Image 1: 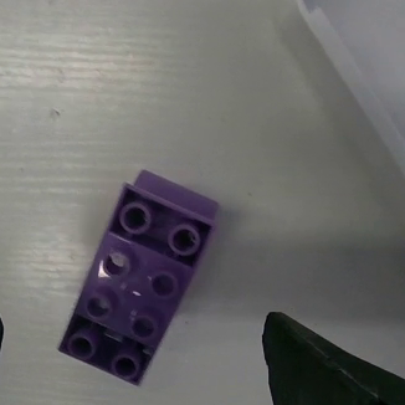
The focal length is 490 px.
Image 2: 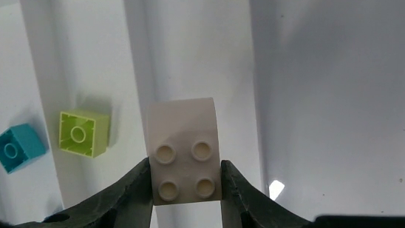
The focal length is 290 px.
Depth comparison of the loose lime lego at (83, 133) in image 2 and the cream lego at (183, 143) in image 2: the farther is the loose lime lego.
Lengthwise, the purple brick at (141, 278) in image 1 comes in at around 3 inches.
